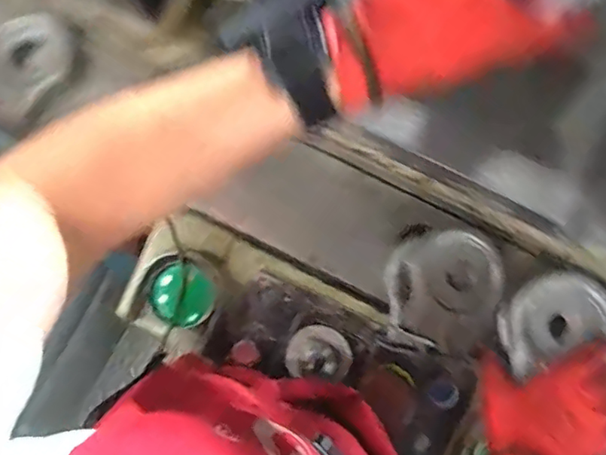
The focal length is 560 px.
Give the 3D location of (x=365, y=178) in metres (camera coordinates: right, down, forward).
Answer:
(0.070, -0.054, 0.625)

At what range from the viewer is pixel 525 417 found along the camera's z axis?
1.465 ft

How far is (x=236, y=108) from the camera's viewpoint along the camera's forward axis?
292 millimetres

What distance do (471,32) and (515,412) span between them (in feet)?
1.05

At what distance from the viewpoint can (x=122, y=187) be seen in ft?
1.03

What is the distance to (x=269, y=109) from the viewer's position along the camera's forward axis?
11.68 inches

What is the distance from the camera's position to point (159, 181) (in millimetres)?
314

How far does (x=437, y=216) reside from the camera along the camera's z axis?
60.9cm

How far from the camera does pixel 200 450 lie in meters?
0.25

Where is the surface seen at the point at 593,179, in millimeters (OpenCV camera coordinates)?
(246, -40, 462)

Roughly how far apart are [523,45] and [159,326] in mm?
478

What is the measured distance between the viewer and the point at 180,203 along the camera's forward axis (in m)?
0.33

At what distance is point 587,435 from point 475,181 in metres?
0.23

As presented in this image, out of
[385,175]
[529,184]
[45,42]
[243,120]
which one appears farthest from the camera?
[45,42]

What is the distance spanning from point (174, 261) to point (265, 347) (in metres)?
0.13

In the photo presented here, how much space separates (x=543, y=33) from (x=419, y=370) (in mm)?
365

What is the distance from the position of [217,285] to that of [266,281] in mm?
50

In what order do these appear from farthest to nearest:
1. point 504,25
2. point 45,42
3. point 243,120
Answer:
point 45,42, point 243,120, point 504,25

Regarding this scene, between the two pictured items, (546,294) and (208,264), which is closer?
(546,294)

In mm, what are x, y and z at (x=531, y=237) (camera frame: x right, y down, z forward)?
(220, 10, 529)

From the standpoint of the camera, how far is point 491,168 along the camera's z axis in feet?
1.58

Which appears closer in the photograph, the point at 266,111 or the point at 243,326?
the point at 266,111

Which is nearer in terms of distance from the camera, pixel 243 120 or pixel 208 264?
pixel 243 120
